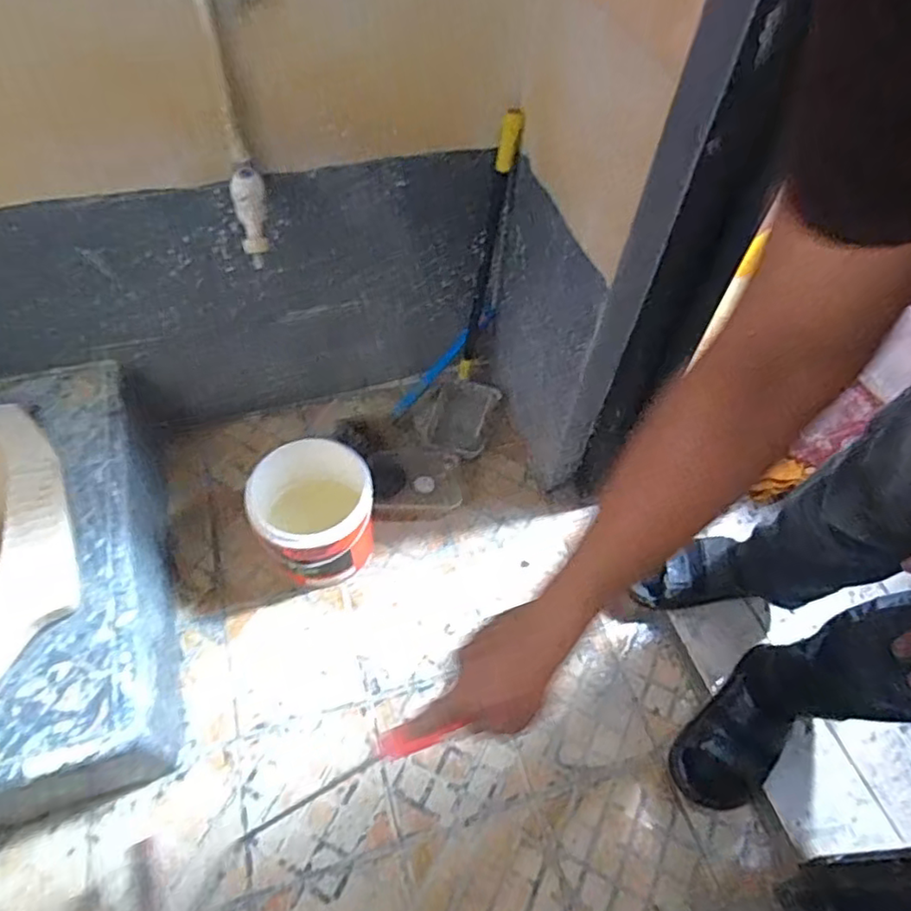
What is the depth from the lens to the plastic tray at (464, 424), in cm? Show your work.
Edge pixels: (475, 381), (450, 454)
Actual span across the line of sight ≈ 15.4 cm
Apparent span = √((475 − 450)² + (454 − 381)²) = 77 px
Focal length ≈ 620 px
Distance = focal length × actual span ÷ apparent span = 620 × 15.4 ÷ 77 = 124.0 cm
